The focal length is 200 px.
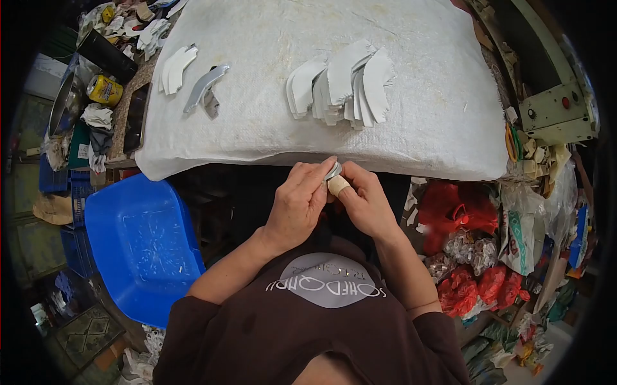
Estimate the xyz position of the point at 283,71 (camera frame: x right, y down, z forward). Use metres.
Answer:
(-0.045, -0.221, 0.305)

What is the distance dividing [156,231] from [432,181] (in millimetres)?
1356

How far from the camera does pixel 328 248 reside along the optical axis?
1.213 ft

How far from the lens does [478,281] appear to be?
71.1 centimetres

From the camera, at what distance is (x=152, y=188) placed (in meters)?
0.535

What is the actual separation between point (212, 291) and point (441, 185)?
108.9cm

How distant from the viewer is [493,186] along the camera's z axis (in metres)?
0.660

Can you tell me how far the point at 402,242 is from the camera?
0.755 feet

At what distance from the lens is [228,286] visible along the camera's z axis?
23.4 centimetres

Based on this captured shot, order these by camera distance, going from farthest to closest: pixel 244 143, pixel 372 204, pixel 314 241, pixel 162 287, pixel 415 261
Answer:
pixel 162 287 → pixel 314 241 → pixel 244 143 → pixel 415 261 → pixel 372 204

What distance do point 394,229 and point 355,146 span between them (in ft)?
0.488

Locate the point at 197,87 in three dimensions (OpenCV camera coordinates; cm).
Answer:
(-21.1, -20.4, 29.0)

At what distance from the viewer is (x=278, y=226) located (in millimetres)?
233

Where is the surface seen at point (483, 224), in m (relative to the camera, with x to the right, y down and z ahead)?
(0.823, 0.141, 0.647)

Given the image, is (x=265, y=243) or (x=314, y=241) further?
(x=314, y=241)

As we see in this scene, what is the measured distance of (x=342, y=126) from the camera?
12.11 inches

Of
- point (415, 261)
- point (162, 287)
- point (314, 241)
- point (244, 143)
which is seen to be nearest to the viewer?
point (415, 261)

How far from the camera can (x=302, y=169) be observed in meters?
0.250

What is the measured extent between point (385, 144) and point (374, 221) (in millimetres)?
158

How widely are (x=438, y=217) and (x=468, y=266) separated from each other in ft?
1.390

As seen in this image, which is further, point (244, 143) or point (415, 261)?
point (244, 143)

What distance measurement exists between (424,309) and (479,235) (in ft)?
3.603
